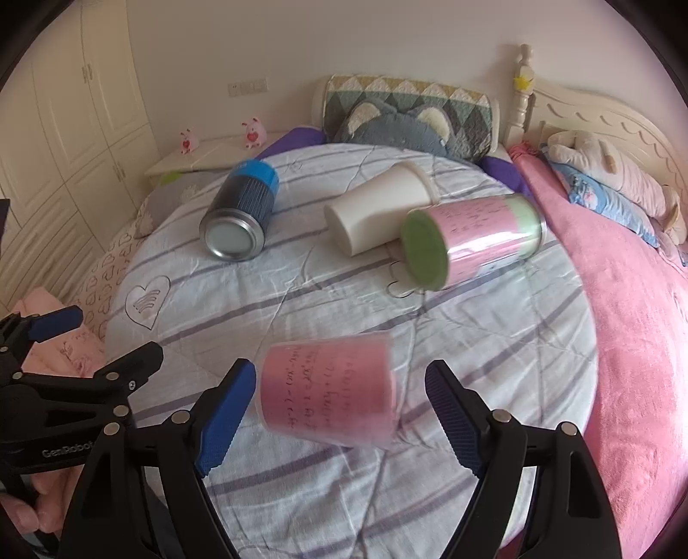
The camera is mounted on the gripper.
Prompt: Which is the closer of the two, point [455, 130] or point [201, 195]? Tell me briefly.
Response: Closer: point [201, 195]

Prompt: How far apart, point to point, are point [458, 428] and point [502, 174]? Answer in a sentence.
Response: I get 87.8 cm.

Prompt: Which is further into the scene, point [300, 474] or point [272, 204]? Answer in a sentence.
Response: Point [272, 204] is further.

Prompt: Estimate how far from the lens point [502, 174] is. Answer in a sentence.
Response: It's about 67.0 cm away.

